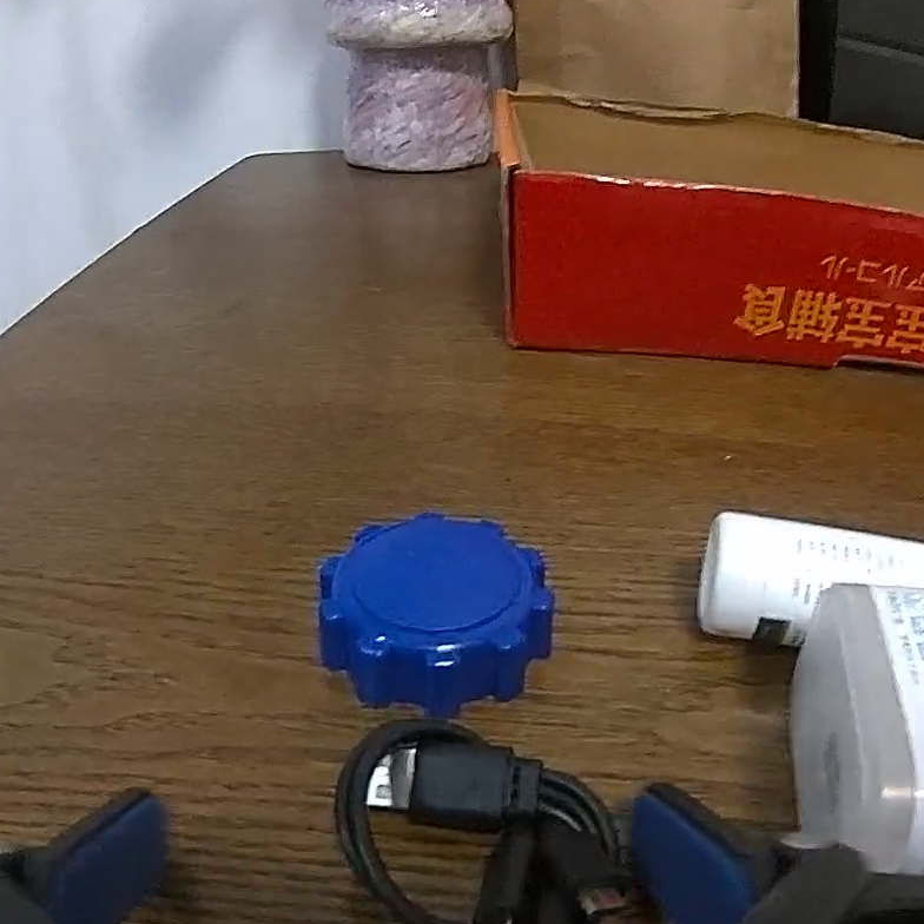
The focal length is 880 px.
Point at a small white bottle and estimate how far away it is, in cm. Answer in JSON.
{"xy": [794, 579], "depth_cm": 17.6}
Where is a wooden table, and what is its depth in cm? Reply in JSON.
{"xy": [77, 528], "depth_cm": 24.2}
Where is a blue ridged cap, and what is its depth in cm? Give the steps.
Location: (430, 611)
Opposite edges: (317, 610), (553, 619)
Size in pixels = √((553 − 317)² + (619 − 610)²) = 236 px
True size ≈ 5.0 cm
Depth = focal length × true size / size in pixels = 880 × 5.0 / 236 = 18.6 cm
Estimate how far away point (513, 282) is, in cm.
30.1
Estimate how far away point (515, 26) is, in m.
0.530
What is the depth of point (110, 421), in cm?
29.1
